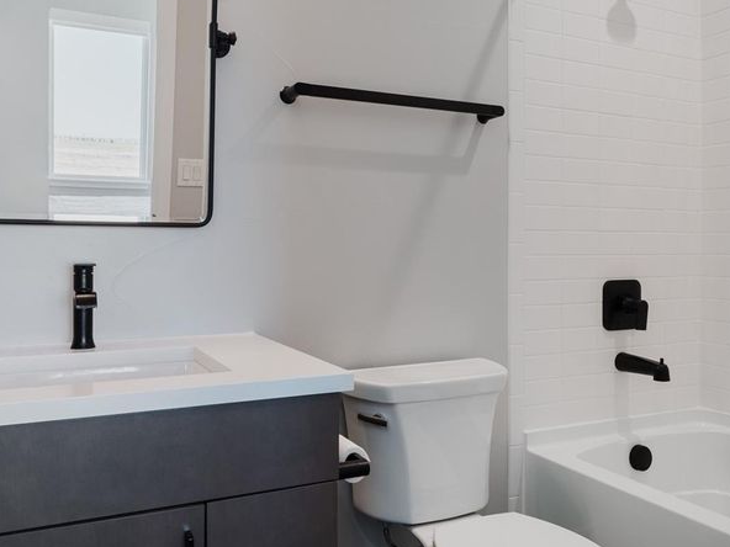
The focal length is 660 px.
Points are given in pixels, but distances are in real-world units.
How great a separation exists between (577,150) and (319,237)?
3.01 feet

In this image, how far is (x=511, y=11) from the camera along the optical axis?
1.98 metres

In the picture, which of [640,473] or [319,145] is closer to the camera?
[319,145]

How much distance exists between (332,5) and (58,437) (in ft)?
4.19

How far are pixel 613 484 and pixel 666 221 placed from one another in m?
1.00

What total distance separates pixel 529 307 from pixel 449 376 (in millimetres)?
496

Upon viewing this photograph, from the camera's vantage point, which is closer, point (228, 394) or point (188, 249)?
point (228, 394)

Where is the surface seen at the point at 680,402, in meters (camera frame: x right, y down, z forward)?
(1.08, 0.44, 2.26)

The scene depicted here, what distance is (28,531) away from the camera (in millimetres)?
912

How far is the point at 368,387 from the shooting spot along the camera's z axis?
61.0 inches

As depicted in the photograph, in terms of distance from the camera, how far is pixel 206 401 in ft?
3.37

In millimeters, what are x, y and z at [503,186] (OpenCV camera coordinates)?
(409, -255, 1966)

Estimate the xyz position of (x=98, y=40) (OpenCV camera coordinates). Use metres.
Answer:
(-0.58, -0.51, 1.45)

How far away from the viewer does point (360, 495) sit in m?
1.63

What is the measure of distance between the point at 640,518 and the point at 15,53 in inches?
69.4

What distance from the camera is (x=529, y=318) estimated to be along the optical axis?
2.01 meters

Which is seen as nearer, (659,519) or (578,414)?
(659,519)

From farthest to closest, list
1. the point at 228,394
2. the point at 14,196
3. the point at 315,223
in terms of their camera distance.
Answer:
1. the point at 315,223
2. the point at 14,196
3. the point at 228,394

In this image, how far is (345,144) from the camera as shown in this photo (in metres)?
1.75

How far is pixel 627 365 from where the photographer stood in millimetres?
2100

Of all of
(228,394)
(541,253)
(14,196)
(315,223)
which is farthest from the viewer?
(541,253)

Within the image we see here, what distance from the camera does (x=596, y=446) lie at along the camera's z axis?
202 centimetres

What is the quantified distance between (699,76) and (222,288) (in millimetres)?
1835
